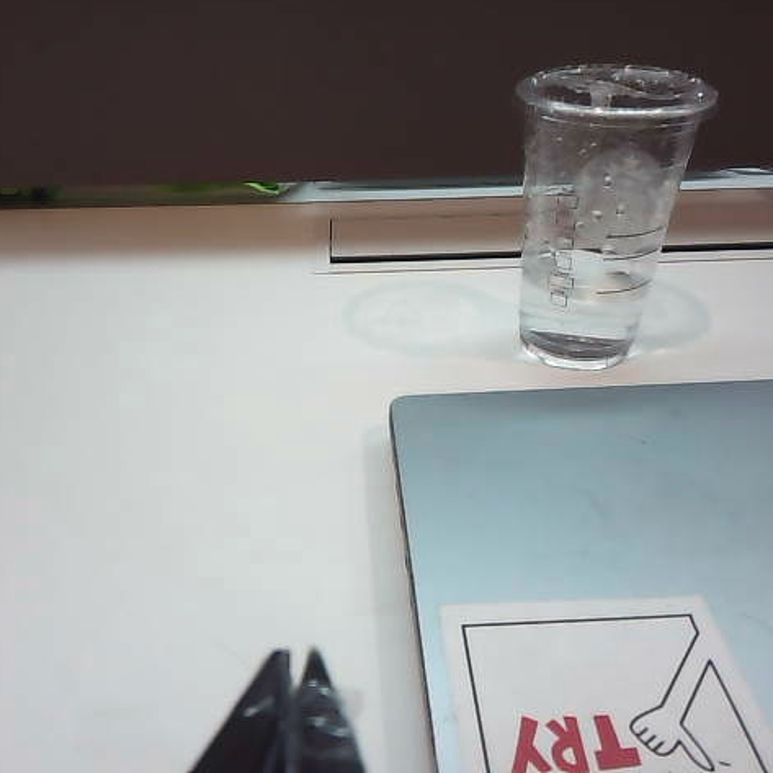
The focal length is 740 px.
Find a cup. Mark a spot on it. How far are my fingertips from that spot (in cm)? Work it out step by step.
Where the fingertips would meet: pixel (295, 680), depth ≈ 9.5 cm
Cup: pixel (610, 128), depth ≈ 34.5 cm
Ahead = object depth - fingertip depth = 34.5 - 9.5 = 25.0 cm
Right of the fingertips ≈ 12.1 cm
Down from the fingertips ≈ -15.6 cm
Total distance = √(ahead² + right² + down²) = √(25.0² + 12.1² + (-15.6)²) = 31.9 cm
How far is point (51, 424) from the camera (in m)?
0.388
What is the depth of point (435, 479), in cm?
31.7
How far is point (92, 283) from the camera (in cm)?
53.4
